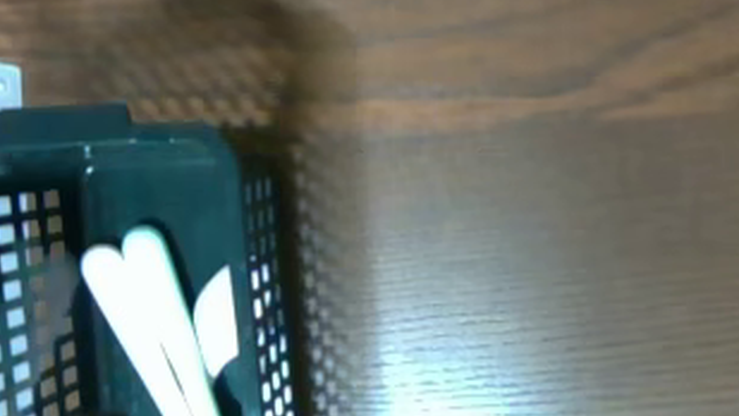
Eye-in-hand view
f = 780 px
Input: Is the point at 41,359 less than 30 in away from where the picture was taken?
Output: Yes
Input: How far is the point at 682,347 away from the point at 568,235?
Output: About 3.1 in
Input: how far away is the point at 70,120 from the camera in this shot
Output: About 12.3 in
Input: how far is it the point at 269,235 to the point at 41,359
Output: About 4.8 in
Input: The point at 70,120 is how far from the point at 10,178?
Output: About 2.8 in
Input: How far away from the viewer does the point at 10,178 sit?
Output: About 14.5 in
